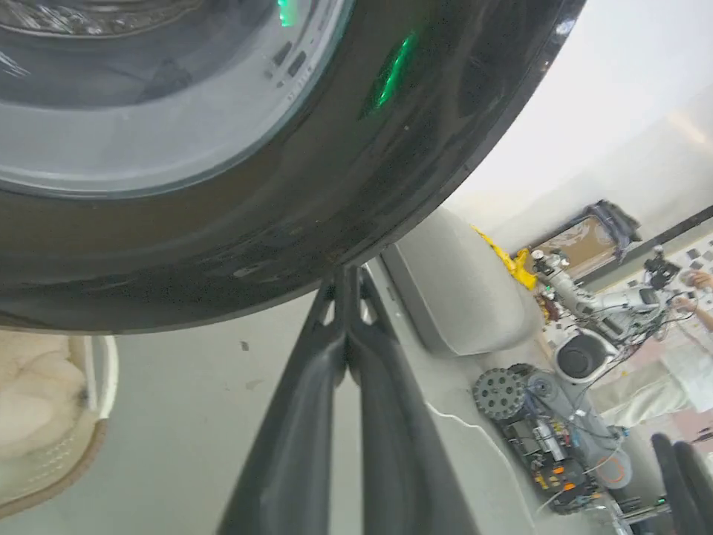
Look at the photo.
Q: Camera-to-surface at (197, 386) range? Give it in inches. Round it.
A: 25 inches
Q: For this image, determine the depth of the surface at (172, 409). Give it in inches. Round it.
A: 22 inches
Q: Who's closer to the camera, the surface at (67, 371) or the surface at (155, 440)?
A: the surface at (67, 371)
Q: Which object has the greater depth, the surface at (168, 357) or the surface at (137, 416)?
A: the surface at (168, 357)
Q: Checking: how far is the surface at (239, 336) from my camera right now? Give it in inches. Round it.
A: 30 inches
